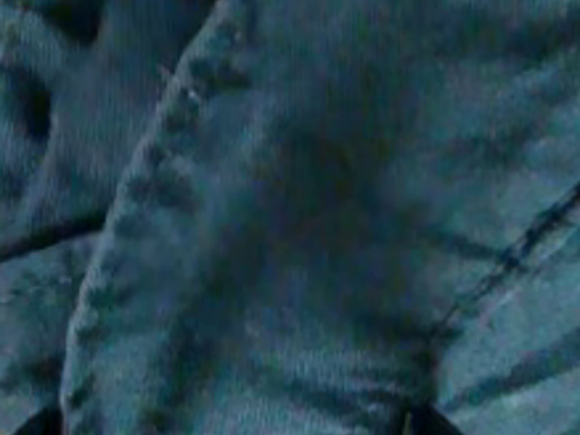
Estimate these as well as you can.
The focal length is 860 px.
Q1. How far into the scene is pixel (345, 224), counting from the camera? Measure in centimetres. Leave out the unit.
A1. 9.0

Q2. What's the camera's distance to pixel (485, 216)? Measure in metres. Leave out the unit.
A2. 0.091

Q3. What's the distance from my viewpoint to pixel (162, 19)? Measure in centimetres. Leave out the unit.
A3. 8.0

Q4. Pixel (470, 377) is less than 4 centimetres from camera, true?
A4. no

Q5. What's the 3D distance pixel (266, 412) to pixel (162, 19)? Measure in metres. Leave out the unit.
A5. 0.045

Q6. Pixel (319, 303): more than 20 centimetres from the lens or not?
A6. no

